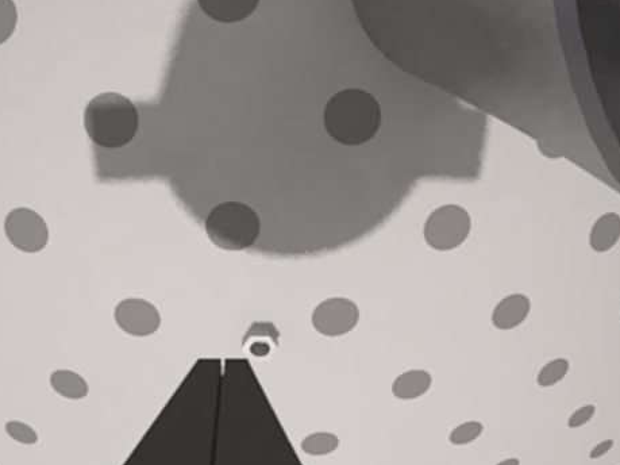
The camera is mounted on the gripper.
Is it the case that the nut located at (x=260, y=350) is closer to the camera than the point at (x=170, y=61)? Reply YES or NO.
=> NO
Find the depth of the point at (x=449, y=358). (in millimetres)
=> approx. 210 millimetres
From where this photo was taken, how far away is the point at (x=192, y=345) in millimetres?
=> approx. 192 millimetres
